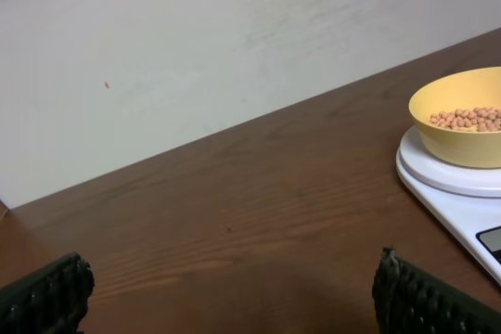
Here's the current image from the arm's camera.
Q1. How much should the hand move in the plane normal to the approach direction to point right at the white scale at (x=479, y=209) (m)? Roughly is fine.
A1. It's 0.20 metres to the right and 0.06 metres down in the gripper's frame.

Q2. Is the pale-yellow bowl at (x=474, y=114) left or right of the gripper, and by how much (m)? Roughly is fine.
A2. 0.24 metres to the right, more or less.

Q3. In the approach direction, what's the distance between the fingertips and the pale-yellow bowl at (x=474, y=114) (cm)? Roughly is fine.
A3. Close to 22 centimetres.

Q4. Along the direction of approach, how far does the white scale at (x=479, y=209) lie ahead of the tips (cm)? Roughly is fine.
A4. Approximately 13 centimetres.

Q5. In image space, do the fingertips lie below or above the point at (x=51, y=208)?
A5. In the photo, the fingertips are below the point at (x=51, y=208).

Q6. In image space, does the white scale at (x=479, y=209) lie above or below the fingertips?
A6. In the frame, the white scale at (x=479, y=209) is above the fingertips.

